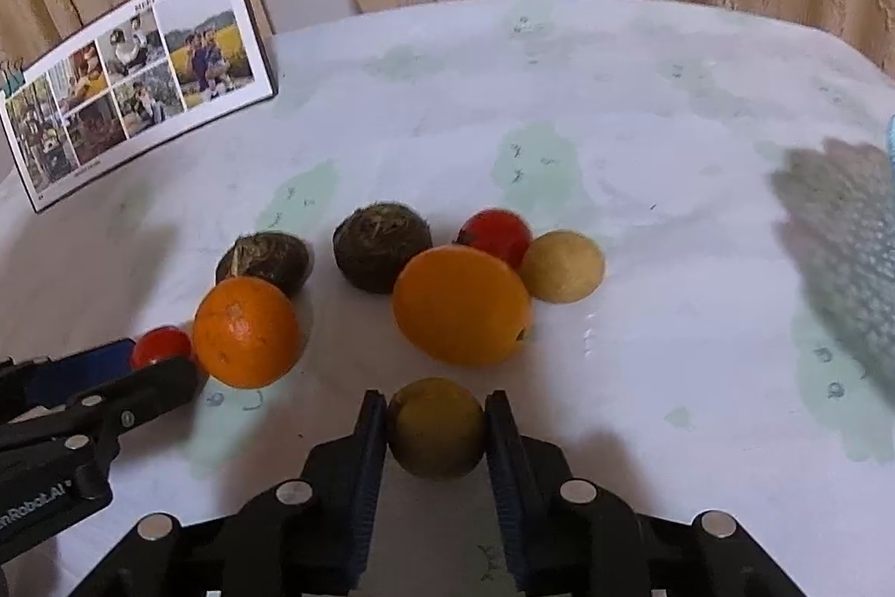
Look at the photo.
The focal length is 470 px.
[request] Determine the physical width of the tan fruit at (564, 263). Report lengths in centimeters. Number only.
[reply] 2.7
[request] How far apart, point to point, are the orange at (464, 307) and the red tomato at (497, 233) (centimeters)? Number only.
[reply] 4.1
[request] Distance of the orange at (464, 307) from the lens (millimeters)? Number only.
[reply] 130
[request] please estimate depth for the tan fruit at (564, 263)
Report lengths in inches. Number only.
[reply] 5.7
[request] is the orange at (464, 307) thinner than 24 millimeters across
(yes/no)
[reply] no
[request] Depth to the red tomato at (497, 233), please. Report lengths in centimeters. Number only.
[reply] 15.9
